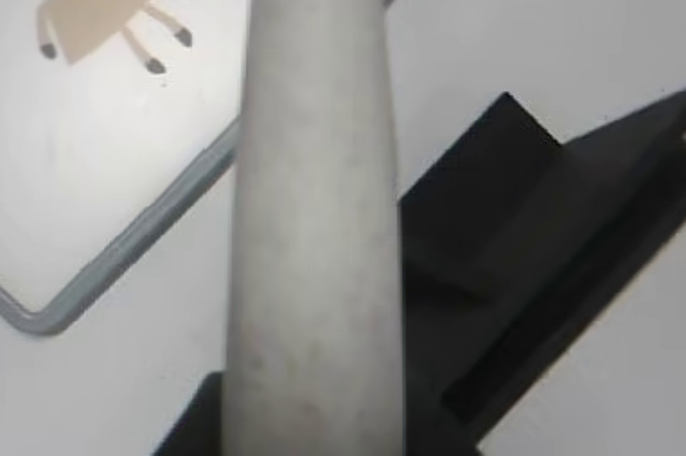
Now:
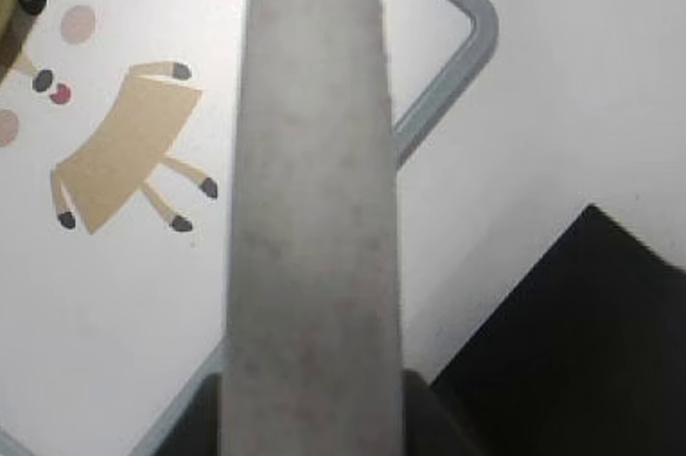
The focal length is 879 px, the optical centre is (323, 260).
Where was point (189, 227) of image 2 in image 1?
[162, 69]
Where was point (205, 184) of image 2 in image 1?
[181, 33]
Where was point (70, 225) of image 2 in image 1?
[51, 56]
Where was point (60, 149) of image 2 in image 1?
out of view
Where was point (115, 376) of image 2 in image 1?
[75, 200]
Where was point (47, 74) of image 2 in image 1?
out of view
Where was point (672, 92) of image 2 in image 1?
[565, 3]
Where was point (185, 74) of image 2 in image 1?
out of view
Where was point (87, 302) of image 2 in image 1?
[57, 129]
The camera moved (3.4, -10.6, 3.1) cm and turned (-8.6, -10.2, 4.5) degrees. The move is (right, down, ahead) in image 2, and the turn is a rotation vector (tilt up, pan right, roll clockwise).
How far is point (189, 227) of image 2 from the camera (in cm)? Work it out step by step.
Same point in image 1: (162, 69)
Lens distortion: small
With the camera's turn undone = (162, 69) rotated by (8.6, 10.2, -4.5) degrees = (297, -62)
Disparity in y = -62 − 227 = -289 px
Pixels from centre = -62 − 260 = -322 px
Depth = (focal length × move down − pixels from centre × move ahead) ÷ disparity = (879 × (-10.6) − (-322) × 3.1) ÷ (-289) = (-9317.4 − (-998.2)) ÷ (-289) = -8319.2 ÷ (-289) = 28.8 cm
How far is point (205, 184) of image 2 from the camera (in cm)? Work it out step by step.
Same point in image 1: (181, 33)
Lens distortion: small
With the camera's turn undone = (181, 33) rotated by (8.6, 10.2, -4.5) degrees = (312, -104)
Disparity in y = -104 − 184 = -288 px
Pixels from centre = -104 − 260 = -364 px
Depth = (focal length × move down − pixels from centre × move ahead) ÷ disparity = (879 × (-10.6) − (-364) × 3.1) ÷ (-288) = (-9317.4 − (-1128.4)) ÷ (-288) = -8189 ÷ (-288) = 28.4 cm
